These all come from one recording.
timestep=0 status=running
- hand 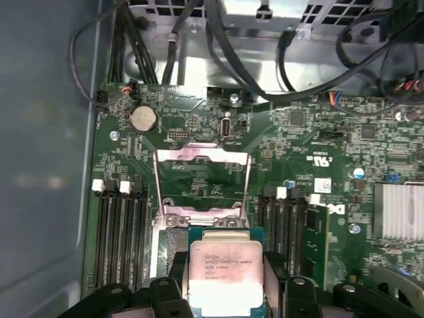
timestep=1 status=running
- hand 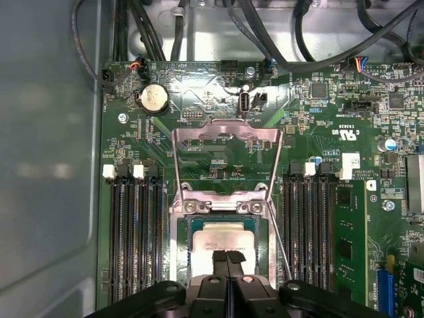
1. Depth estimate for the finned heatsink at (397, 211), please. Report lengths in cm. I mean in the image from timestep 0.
19.5
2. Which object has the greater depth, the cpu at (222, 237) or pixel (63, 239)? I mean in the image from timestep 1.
cpu at (222, 237)
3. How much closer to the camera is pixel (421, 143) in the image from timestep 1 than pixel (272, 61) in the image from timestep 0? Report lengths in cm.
3.5
